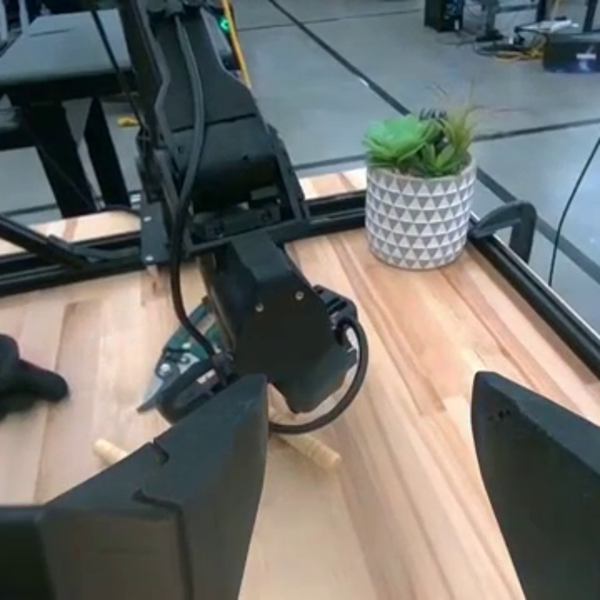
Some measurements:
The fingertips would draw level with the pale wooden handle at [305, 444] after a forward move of 0.295 meters.
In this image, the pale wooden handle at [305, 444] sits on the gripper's left.
